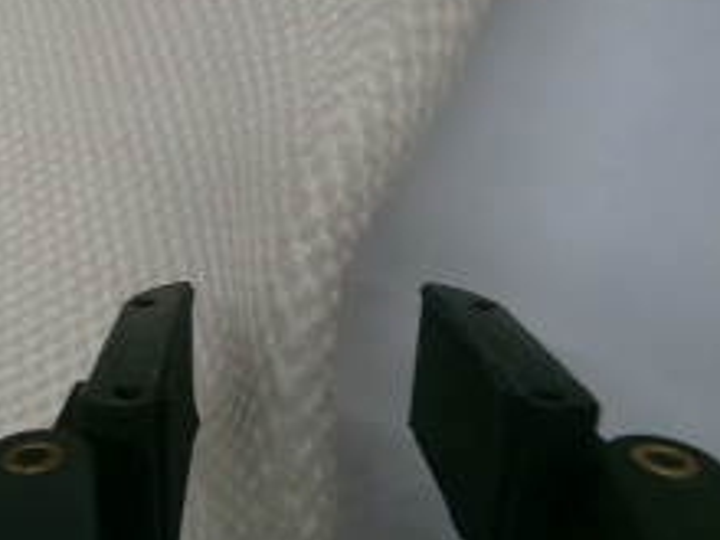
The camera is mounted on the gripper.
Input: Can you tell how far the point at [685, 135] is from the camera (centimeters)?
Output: 17 cm.
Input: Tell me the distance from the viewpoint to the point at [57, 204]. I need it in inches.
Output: 6 in.
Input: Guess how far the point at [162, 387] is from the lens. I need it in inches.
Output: 3 in.
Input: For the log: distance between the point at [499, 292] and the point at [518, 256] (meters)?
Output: 0.01 m.
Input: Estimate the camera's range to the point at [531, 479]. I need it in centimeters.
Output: 8 cm.
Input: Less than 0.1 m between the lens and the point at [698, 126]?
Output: No.
